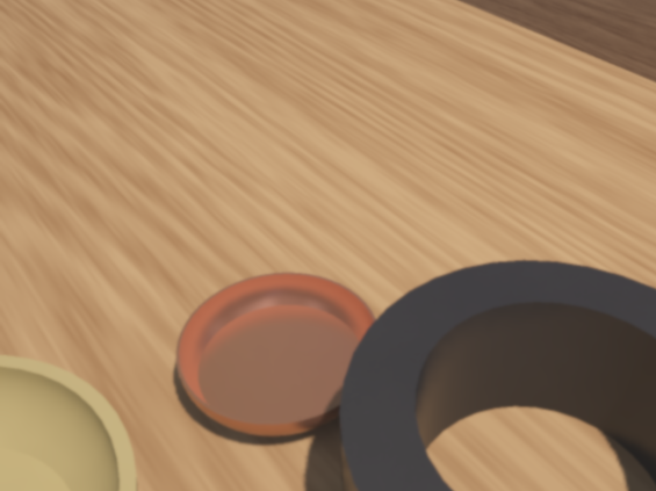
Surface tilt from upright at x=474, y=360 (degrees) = 0°
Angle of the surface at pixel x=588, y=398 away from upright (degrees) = 0°
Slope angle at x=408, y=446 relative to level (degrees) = 0°
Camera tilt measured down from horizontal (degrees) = 40°
